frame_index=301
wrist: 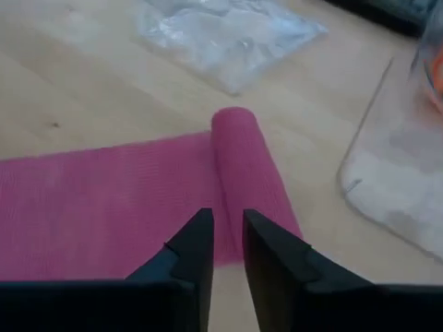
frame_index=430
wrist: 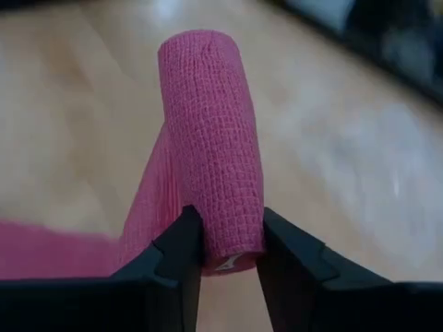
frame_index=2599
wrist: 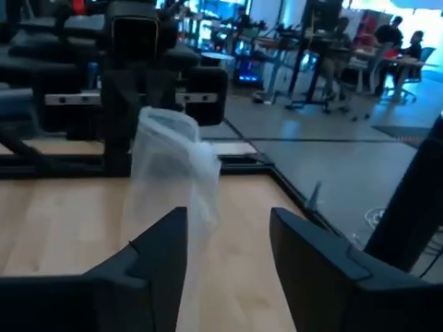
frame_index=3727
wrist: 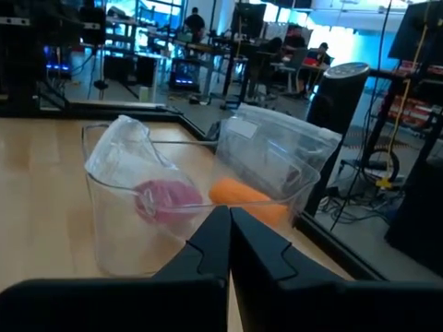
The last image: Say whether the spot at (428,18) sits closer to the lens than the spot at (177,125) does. No
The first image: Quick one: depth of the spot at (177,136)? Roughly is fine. Approximately 24cm.
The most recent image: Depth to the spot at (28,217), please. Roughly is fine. Looks like 33cm.
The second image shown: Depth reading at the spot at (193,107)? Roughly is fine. 11cm, roughly.
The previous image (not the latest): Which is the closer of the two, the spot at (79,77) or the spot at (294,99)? The spot at (79,77) is in front.
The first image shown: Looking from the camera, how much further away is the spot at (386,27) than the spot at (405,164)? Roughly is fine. Something like 10cm.
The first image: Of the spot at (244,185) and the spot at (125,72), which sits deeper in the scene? The spot at (125,72) is deeper.
